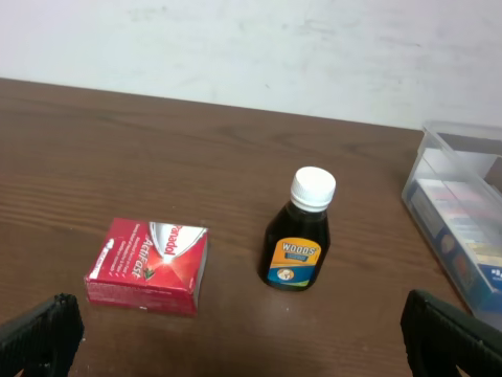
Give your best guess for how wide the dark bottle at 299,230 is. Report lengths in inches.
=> Best guess: 1.9 inches.
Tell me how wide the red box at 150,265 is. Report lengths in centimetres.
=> 8.4 centimetres wide.
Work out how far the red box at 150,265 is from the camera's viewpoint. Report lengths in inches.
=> Approximately 10.5 inches.
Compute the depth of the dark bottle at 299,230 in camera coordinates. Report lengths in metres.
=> It's 0.258 metres away.
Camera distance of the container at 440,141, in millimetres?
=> 348 millimetres, roughly.
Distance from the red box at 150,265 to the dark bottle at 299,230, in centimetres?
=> That's roughly 11.9 centimetres.
